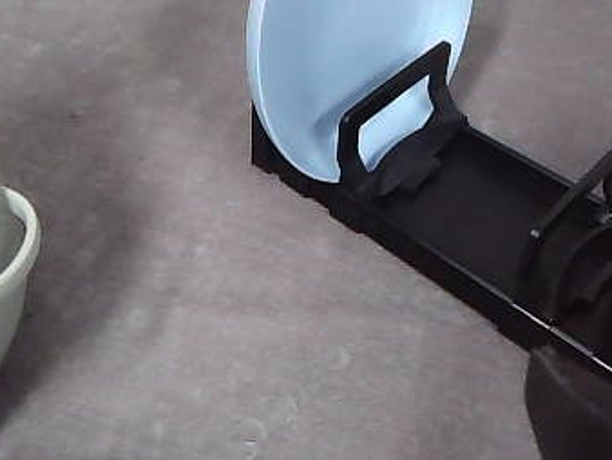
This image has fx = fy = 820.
What is the distance between the surface at (218, 4) and the surface at (285, 53), measured point to point? I get 242 millimeters.
What's the range from the camera to the surface at (602, 348)? Estimated at 442 millimeters.
What is the range offset of the surface at (53, 325) behind the surface at (13, 200)? That's about 100 millimeters.
How far off is the surface at (53, 325) from the surface at (203, 328)? They're about 86 millimeters apart.
